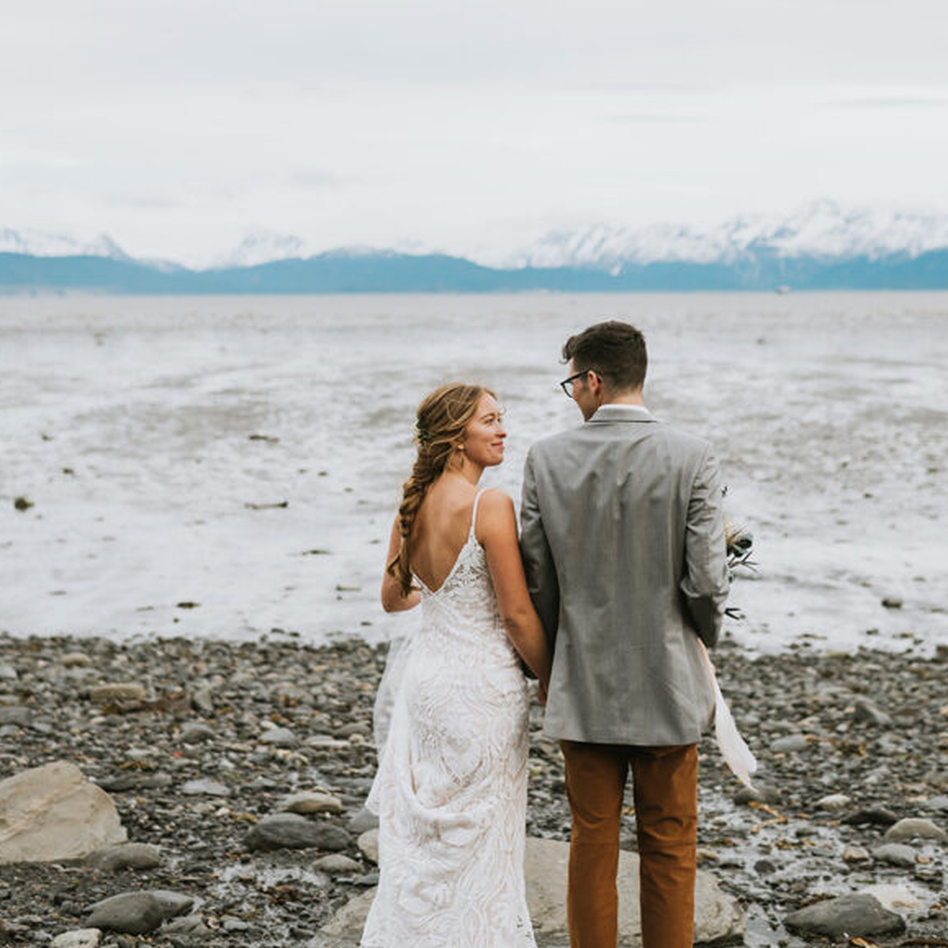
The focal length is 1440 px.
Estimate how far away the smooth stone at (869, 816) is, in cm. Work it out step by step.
Edge pixels: (842, 817), (898, 820)
Real span: about 36.5 cm
Span in pixels = sqrt((898 - 842)^2 + (820 - 817)^2) = 56 px
Depth = focal length * real span / span in pixels = 1440 * 36.5 / 56 = 938.6 cm
